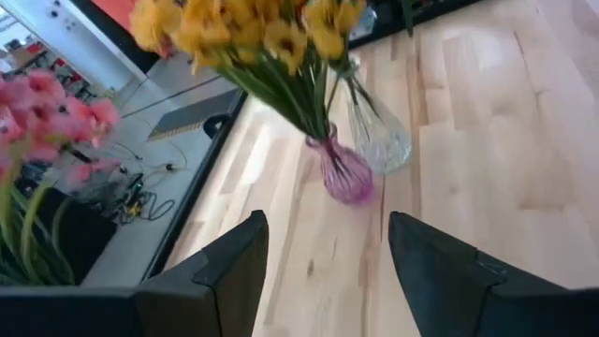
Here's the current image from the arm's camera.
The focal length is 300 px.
Question: How far into the scene is the surface at <83, 169>, counting from the camera?
Answer: ~134.8 inches

Question: How far is the surface at <272, 15> from me, looking through this camera?
Answer: ~7.7 inches

Question: Straight-line distance, the purple vase seen at <346, 173> to the surface at <380, 121>?
Answer: ~2.9 inches

